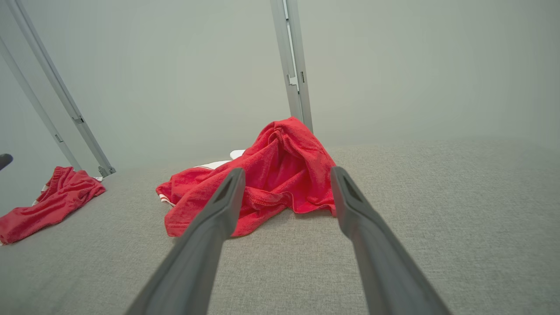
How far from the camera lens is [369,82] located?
682 millimetres

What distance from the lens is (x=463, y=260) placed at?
0.662ft

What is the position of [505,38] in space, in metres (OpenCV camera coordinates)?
(0.617, -0.323, 0.554)

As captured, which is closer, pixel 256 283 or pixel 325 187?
pixel 256 283

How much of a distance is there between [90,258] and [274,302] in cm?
29.0

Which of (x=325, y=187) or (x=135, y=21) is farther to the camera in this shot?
(x=135, y=21)

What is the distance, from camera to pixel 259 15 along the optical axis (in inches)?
25.67

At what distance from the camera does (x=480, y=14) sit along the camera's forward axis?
544 millimetres

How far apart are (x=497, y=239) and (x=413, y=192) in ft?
0.323

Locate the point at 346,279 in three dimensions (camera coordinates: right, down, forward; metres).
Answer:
(0.065, 0.120, 0.209)

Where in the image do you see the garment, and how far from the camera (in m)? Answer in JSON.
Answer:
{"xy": [271, 183], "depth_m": 0.292}

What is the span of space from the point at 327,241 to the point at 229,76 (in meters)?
0.667

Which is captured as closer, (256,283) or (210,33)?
(256,283)

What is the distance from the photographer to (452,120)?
67.8cm

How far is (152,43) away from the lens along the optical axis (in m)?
0.747

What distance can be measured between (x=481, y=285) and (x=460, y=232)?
2.36 inches

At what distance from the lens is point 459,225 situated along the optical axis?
23.7cm

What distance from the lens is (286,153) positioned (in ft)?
0.961
